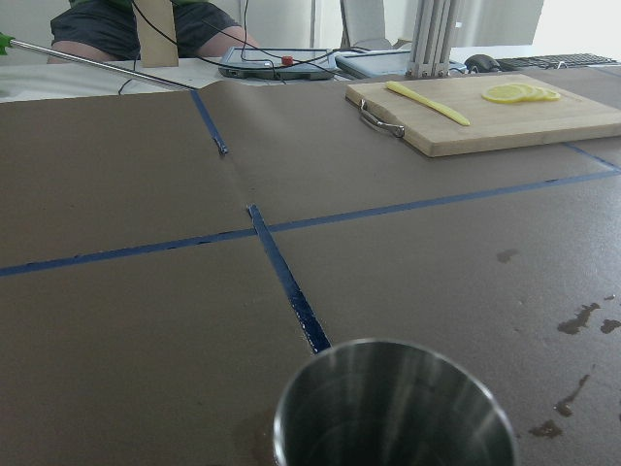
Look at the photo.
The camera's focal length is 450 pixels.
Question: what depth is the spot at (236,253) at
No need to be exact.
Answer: Close to 334 mm.

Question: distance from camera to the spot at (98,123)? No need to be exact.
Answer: It's about 547 mm away.

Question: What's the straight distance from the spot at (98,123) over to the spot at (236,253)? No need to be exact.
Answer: approx 330 mm

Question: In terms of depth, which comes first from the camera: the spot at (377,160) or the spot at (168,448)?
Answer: The nearer one is the spot at (168,448).

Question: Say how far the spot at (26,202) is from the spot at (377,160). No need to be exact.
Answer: Roughly 335 mm in a straight line.

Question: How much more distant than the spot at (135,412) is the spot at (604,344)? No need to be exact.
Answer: About 49 mm.

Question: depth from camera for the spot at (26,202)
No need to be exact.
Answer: It's about 386 mm away.

